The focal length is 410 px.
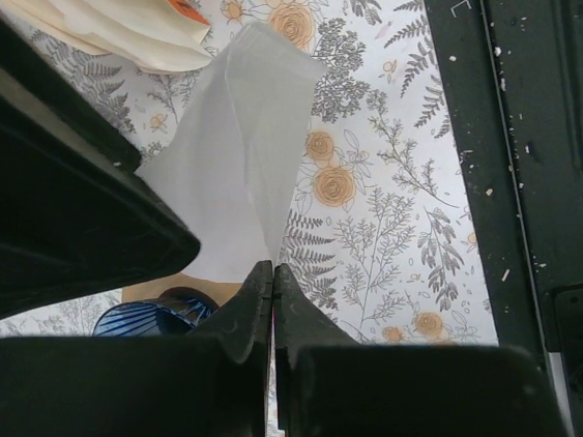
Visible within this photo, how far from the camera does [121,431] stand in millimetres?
29

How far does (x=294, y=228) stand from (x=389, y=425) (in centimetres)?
38.6

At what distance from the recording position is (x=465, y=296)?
0.40 metres

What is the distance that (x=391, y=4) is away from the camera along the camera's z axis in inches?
12.87

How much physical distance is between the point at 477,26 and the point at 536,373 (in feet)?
1.17

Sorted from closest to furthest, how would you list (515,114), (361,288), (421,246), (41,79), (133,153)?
(41,79) < (133,153) < (515,114) < (421,246) < (361,288)

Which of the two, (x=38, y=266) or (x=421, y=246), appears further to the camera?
(x=421, y=246)

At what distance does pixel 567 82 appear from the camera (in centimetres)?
31.9

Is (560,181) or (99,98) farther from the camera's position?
(99,98)

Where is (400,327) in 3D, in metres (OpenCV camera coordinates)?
(0.115, 0.115, 0.429)

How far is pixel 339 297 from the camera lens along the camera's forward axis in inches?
17.07

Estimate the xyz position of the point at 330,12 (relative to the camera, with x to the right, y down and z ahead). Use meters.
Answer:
(0.033, -0.173, 0.339)

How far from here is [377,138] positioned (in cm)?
36.7

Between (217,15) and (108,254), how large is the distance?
1.071 ft

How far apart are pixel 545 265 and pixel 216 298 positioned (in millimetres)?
299

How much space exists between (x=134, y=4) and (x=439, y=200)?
302 mm

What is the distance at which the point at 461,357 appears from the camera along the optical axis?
0.03 metres

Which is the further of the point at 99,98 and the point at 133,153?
the point at 99,98

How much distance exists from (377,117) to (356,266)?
15.0 centimetres

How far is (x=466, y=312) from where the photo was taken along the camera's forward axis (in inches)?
16.02

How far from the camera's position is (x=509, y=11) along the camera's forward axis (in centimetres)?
31.1

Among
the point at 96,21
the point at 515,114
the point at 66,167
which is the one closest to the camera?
the point at 66,167

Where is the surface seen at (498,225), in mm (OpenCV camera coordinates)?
(190, 6, 374)
